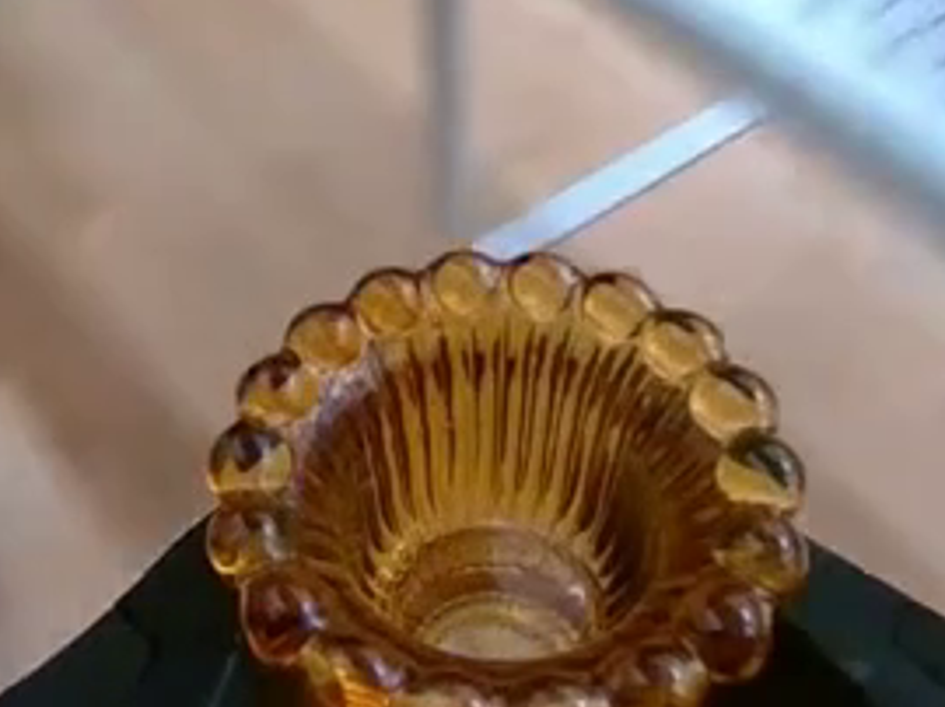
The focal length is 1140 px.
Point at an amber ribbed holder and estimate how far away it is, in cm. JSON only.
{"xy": [505, 540], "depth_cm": 9.0}
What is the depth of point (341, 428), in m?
0.084
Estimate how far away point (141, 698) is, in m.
0.063
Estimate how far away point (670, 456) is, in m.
0.082
